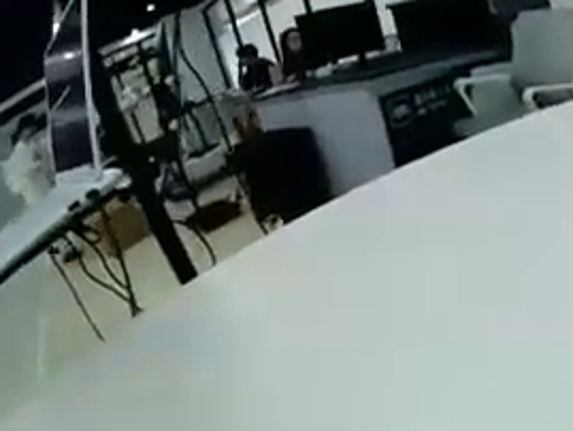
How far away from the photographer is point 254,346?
31.3 centimetres

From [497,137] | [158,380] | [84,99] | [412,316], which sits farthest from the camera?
[497,137]

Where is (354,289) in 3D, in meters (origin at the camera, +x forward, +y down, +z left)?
(0.336, 0.056, -0.052)

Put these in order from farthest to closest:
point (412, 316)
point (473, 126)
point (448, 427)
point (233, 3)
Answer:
point (233, 3) > point (473, 126) > point (412, 316) > point (448, 427)

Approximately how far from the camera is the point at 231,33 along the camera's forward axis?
5887mm

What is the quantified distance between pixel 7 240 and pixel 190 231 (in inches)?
105.83

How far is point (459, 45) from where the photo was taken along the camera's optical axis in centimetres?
246.5

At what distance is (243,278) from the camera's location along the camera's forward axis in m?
0.426

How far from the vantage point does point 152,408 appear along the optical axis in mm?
289

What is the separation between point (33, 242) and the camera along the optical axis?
0.449 meters

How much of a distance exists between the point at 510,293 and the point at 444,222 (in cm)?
13.3

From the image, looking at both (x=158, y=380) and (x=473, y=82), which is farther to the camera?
(x=473, y=82)

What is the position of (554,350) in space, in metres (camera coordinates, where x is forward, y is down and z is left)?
(0.206, 0.068, -0.146)

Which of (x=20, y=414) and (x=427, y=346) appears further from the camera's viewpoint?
(x=20, y=414)

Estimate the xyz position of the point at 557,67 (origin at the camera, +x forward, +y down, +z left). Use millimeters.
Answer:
(1639, -726, -1096)

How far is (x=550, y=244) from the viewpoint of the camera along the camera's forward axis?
303mm

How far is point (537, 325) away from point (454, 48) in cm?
256.4

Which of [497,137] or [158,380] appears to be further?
[497,137]

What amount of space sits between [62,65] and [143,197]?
245 millimetres

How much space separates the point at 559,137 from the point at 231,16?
604.0 cm

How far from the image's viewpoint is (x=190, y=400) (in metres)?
0.282

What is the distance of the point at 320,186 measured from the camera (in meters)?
2.482

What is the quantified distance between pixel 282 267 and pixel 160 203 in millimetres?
352
